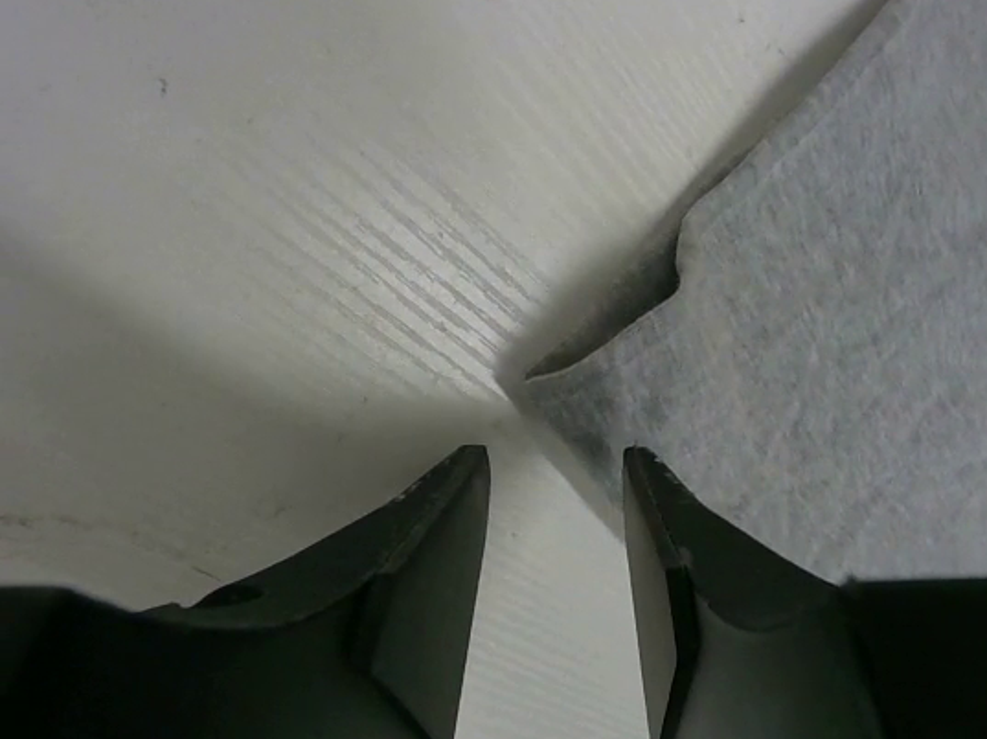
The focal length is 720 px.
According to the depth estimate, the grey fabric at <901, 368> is 9.1 inches from the camera.
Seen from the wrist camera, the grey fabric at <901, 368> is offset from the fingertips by 4.4 inches right.
